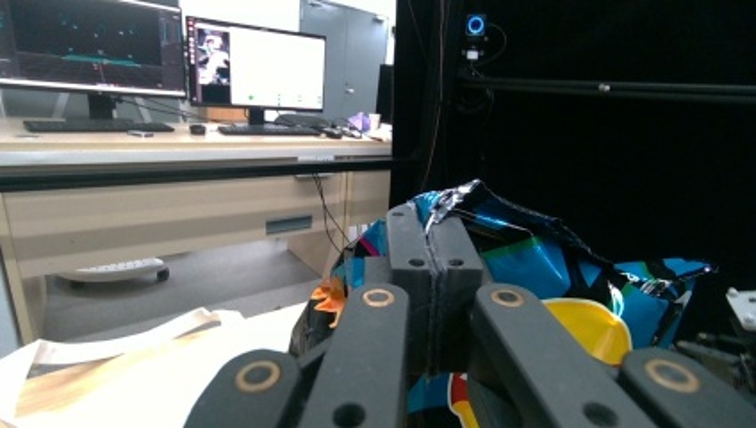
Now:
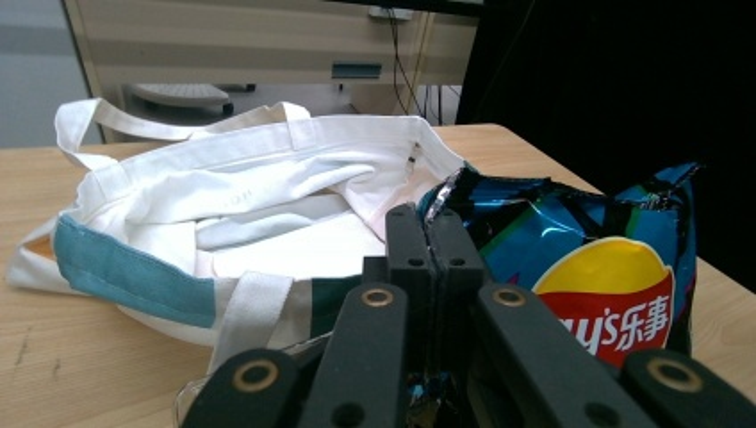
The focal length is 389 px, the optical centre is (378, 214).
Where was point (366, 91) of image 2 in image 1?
[301, 239]
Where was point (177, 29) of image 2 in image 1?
[110, 215]
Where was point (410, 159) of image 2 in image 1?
hidden
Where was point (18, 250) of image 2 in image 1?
out of view
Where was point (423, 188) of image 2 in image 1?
hidden
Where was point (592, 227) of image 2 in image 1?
moved
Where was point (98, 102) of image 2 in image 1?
[36, 346]
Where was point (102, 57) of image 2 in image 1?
[27, 253]
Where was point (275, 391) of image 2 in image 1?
on the gripper
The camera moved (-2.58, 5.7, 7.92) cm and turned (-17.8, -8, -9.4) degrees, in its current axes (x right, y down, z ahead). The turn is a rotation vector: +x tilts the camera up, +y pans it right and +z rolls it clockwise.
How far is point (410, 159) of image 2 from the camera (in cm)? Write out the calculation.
Match in image 1: hidden, so can't triangulate
Depth by eye: about 39.0 cm
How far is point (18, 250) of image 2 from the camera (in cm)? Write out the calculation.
Match in image 1: out of view, so can't triangulate
Depth by eye: about 27.3 cm
